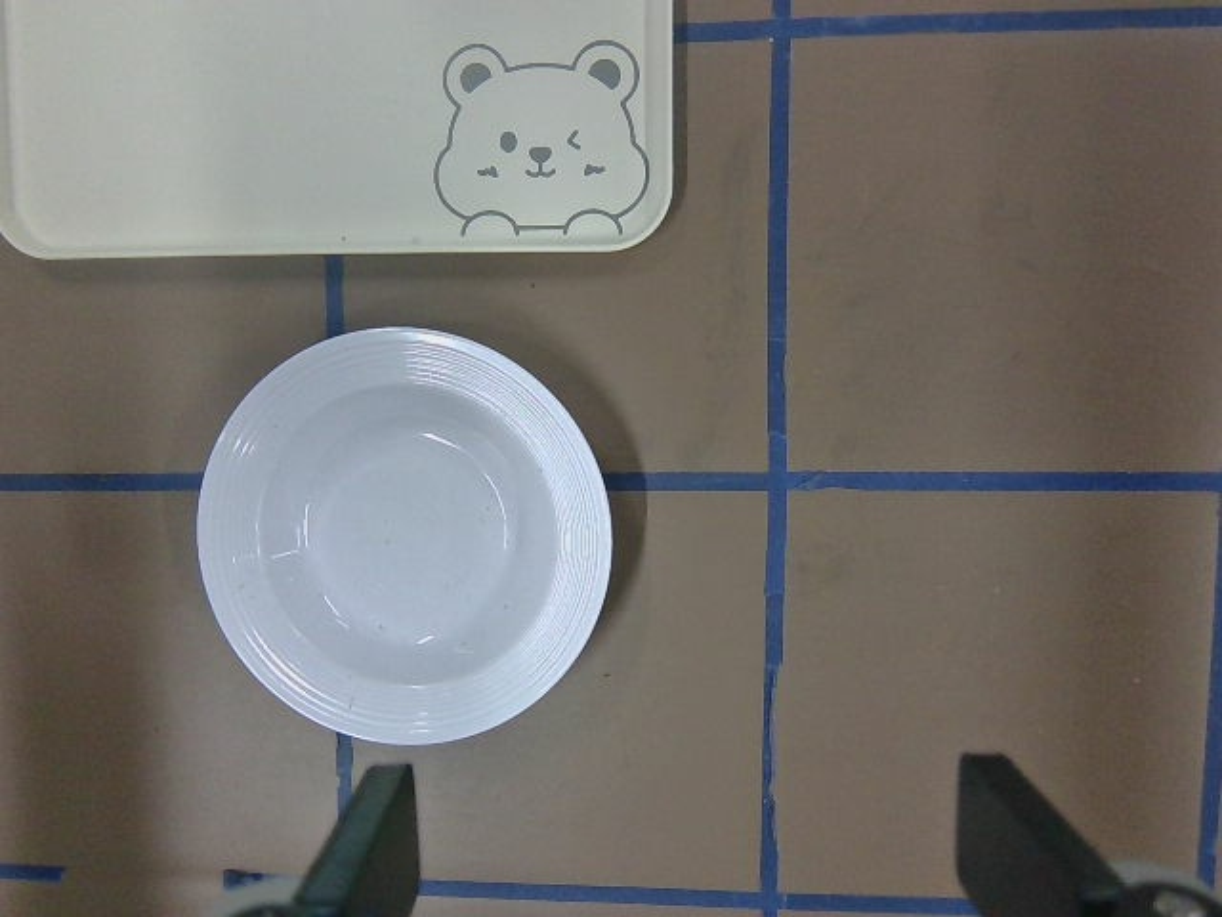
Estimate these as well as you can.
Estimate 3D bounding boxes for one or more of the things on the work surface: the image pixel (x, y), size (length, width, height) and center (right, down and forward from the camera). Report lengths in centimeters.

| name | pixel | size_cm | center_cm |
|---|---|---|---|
| white plate | [405, 535] | [21.6, 21.5, 3.2] | [-10.9, 4.2, 48.5] |

